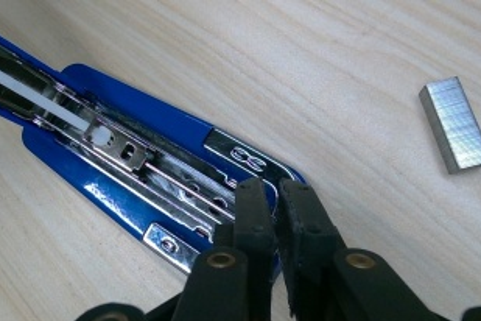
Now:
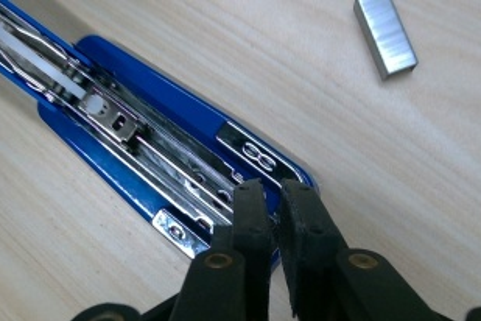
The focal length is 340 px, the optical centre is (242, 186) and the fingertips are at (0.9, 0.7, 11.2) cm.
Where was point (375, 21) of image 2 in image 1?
[446, 111]
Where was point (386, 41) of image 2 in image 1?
[458, 134]
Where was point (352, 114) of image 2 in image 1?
[414, 206]
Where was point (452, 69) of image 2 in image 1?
out of view
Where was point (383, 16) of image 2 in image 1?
[455, 107]
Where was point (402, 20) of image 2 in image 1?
[474, 113]
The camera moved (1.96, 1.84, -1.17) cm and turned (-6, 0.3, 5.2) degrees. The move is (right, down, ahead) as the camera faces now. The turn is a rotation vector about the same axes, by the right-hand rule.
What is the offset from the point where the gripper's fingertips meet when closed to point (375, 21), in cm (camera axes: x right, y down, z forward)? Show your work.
Same point in image 1: (446, 111)
Lens distortion: small
With the camera's turn undone = (446, 111) rotated by (6, -0.3, -5.2) degrees = (441, 54)
Parallax in x = 441 − 375 = 66 px
Pixels from centre = 441 − 242 = 199 px
Depth = (focal length × move right − pixels from centre × move ahead) ÷ parallax = (340 × 1.96 − 199 × (-1.17)) ÷ 66 = (666.4 − (-232.83)) ÷ 66 = 899.23 ÷ 66 = 13.6 cm
Right of the camera = (x − centre x) × depth ÷ focal length = (375 − 242) × 13.6 ÷ 340 = 5.3 cm
Down from the camera = (y − centre y) × depth ÷ focal length = (21 − 186) × 13.6 ÷ 340 = -6.6 cm
From the fingertips = (right, down, depth) − fingertips = (5.3, -6.6, 13.6) − (0.9, 0.7, 11.2) = (4.4, -7.3, 2.4) cm
Between the fingers? no
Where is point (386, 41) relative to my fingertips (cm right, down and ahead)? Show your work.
Same point in image 1: (458, 134)
Lens distortion: small
With the camera's turn undone = (458, 134) rotated by (6, -0.3, -5.2) degrees = (454, 77)
Parallax in x = 454 − 386 = 68 px
Pixels from centre = 454 − 242 = 212 px
Depth = (focal length × move right − pixels from centre × move ahead) ÷ parallax = (340 × 1.96 − 212 × (-1.17)) ÷ 68 = (666.4 − (-248.04)) ÷ 68 = 914.44 ÷ 68 = 13.4 cm
Right of the camera ≈ 5.8 cm
Down from the camera ≈ -5.8 cm
From the fingertips = (right, down, depth) − fingertips = (5.8, -5.8, 13.4) − (0.9, 0.7, 11.2) = (4.9, -6.5, 2.2) cm
Between the fingers? no
